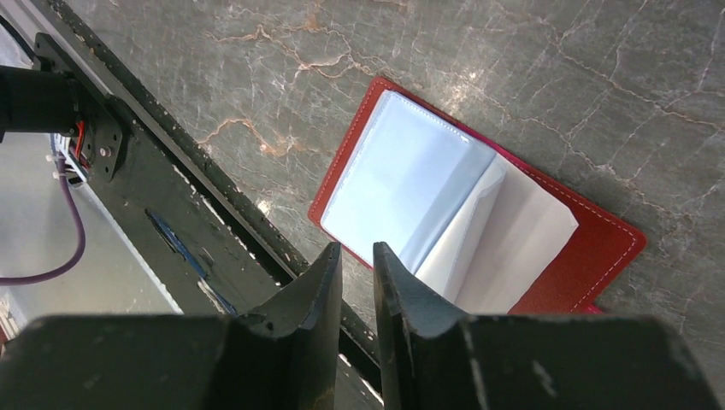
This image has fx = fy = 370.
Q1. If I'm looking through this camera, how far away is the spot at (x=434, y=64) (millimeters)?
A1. ~199 mm

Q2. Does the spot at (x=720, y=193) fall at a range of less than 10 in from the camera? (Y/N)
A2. Y

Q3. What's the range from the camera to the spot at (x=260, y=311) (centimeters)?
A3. ~8.0 cm

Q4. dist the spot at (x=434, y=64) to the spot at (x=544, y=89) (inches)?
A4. ~2.3 in

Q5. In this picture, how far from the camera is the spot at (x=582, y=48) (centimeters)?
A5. ~16.4 cm

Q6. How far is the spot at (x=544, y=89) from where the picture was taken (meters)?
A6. ~0.174 m

